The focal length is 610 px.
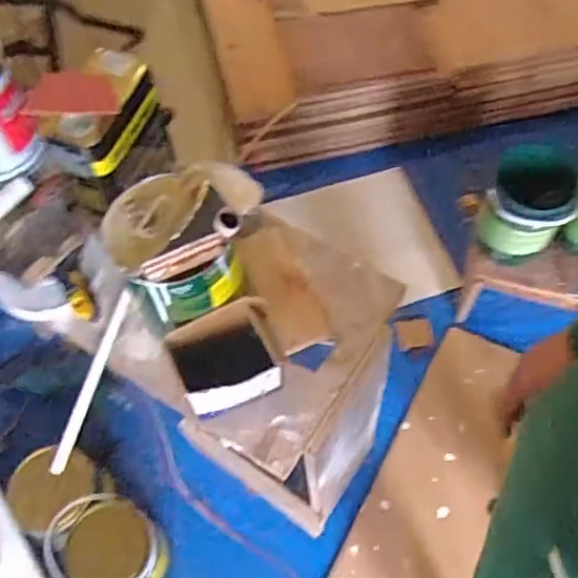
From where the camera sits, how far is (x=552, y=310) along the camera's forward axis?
154.0cm

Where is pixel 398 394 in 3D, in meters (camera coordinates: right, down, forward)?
(0.265, 0.255, 1.458)

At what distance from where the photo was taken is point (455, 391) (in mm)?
1414

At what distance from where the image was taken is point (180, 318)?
79.8cm

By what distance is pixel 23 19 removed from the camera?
67.29 inches

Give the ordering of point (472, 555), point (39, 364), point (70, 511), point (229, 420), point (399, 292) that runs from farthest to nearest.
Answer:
point (39, 364), point (472, 555), point (70, 511), point (399, 292), point (229, 420)

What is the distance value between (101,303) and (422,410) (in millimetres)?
819

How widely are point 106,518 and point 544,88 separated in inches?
65.11

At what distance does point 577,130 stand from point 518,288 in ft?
2.567

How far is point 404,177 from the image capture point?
175.8 cm

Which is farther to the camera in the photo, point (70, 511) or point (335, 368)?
point (70, 511)

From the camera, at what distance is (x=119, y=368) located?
904 millimetres

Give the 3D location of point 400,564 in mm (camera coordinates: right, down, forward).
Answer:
(233, 575, 1251)

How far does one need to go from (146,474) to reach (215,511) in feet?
0.581

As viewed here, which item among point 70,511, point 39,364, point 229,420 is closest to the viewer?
point 229,420

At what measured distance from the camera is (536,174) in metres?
1.496

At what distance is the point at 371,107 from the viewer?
1.730 metres

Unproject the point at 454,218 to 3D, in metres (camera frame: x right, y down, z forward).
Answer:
(0.464, -0.198, 1.704)

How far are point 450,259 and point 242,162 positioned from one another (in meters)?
0.669

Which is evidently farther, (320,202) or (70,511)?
(320,202)

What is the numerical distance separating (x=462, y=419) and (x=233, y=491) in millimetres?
545

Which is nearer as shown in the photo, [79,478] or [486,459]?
[79,478]

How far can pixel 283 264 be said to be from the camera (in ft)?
3.074
